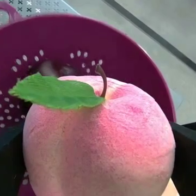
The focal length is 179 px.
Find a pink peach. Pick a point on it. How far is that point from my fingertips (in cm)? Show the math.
Where the fingertips would meet: at (98, 127), depth ~ 10.9 cm
Pink peach: at (97, 142), depth ~ 7.3 cm
Ahead = object depth - fingertip depth = 7.3 - 10.9 = -3.6 cm
Right of the fingertips ~ -0.4 cm
Down from the fingertips ~ 0.0 cm
Straight-line distance = sqrt(ahead**2 + right**2 + down**2) = sqrt((-3.6)**2 + (-0.4)**2 + 0.0**2) = 3.6 cm
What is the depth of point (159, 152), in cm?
7.3
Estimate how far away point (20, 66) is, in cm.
13.6
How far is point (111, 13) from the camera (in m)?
1.540
